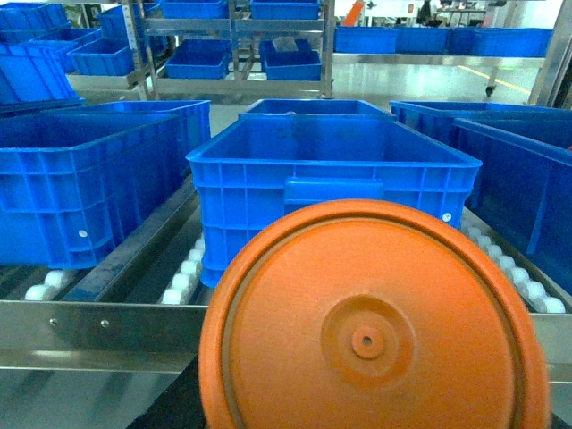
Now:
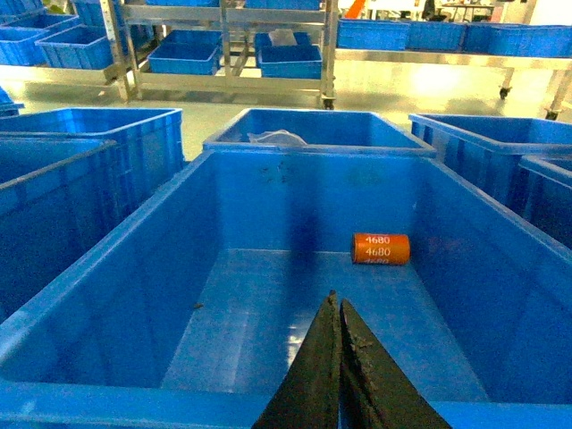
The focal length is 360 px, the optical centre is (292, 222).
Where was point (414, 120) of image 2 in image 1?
[392, 105]
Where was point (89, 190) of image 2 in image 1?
[166, 143]
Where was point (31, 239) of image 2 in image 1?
[144, 163]
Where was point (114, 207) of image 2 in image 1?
[177, 160]
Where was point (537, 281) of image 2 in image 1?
[428, 161]
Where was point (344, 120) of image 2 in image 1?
[338, 106]
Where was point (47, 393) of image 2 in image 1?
[220, 160]
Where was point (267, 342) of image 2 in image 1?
hidden
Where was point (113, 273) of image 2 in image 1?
[216, 153]
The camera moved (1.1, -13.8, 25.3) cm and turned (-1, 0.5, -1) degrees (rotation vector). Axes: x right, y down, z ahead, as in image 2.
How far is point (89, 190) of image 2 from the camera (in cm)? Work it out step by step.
Same point in image 1: (166, 143)
Lens distortion: small
Corrected for the turn = (166, 143) rotated by (1, -0.5, 1) degrees = (163, 134)
Parallax in x = 163 − 89 = 74 px
Pixels from centre = 163 − 292 = -129 px
Depth = (focal length × move right − pixels from centre × move ahead) ÷ parallax = (360 × 1.1 − (-129) × 25.3) ÷ 74 = (396 − (-3263.7)) ÷ 74 = 3659.7 ÷ 74 = 49.5 cm
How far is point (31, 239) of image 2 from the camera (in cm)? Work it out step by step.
Same point in image 1: (144, 163)
Lens distortion: small
Corrected for the turn = (144, 163) rotated by (1, -0.5, 1) degrees = (141, 154)
Parallax in x = 141 − 31 = 110 px
Pixels from centre = 141 − 292 = -151 px
Depth = (focal length × move right − pixels from centre × move ahead) ÷ parallax = (360 × 1.1 − (-151) × 25.3) ÷ 110 = (396 − (-3820.3)) ÷ 110 = 4216.3 ÷ 110 = 38.3 cm
